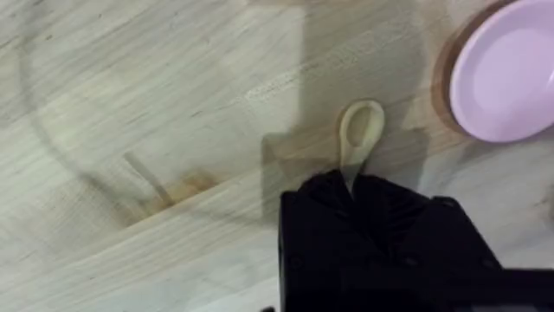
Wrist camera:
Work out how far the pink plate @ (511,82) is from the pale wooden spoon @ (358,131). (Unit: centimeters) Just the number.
8.9
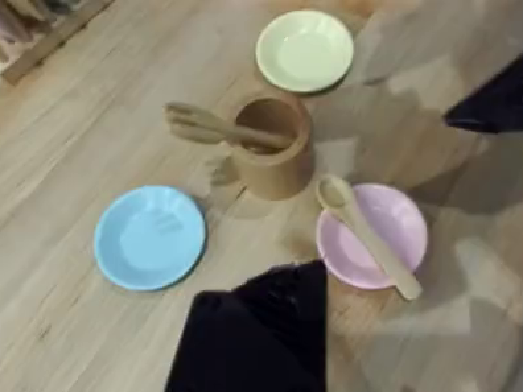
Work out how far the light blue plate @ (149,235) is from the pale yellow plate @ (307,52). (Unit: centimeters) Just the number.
19.7
